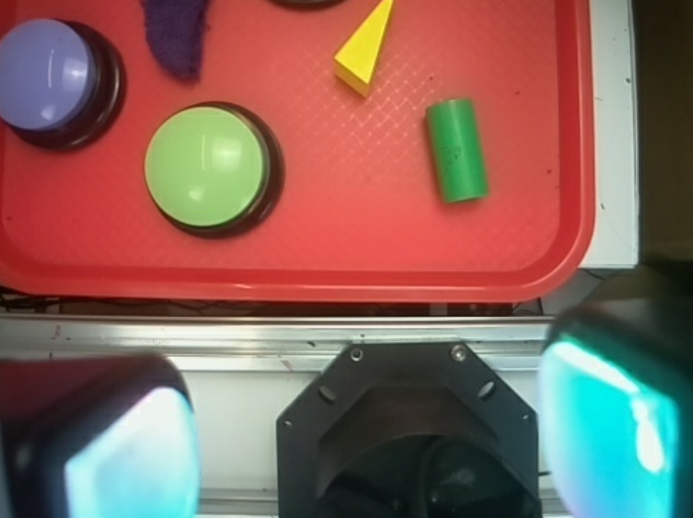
<question>Panning a tight window horizontally from the wedge at (367,44) toward the green button at (210,166): is that a pan to the left or right?</question>
<answer>Left</answer>
<question>Someone sees this photo directly on a screen. Which half, right or left, should they look at to find the peg at (457,150)?</question>
<answer>Right</answer>
<question>Is the green button at (210,166) neither right of the centre nor in the exact middle of the photo?</question>
<answer>Yes</answer>
